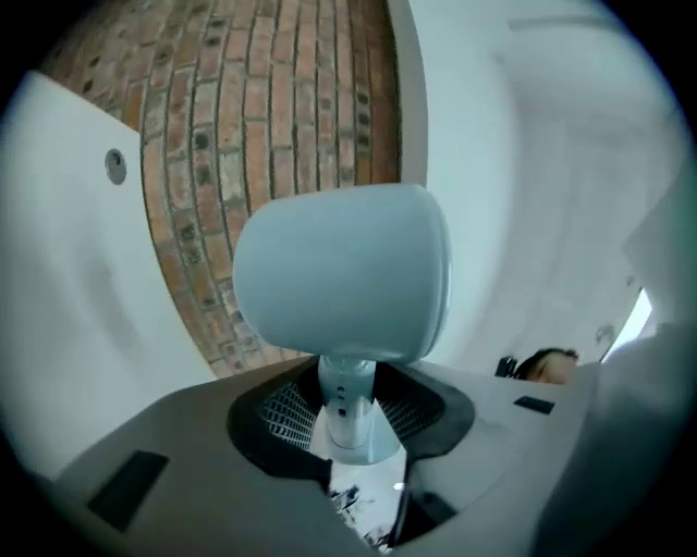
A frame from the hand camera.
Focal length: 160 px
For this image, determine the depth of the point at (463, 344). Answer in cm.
It's about 168.0 cm away.
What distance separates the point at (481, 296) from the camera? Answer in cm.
The point at (481, 296) sits about 125.1 cm away.
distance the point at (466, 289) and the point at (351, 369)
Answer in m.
They're about 1.119 m apart.
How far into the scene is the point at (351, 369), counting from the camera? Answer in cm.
About 7.2 cm.
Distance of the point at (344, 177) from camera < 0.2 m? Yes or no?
No.
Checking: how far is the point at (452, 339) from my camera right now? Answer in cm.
Around 121.2 cm.
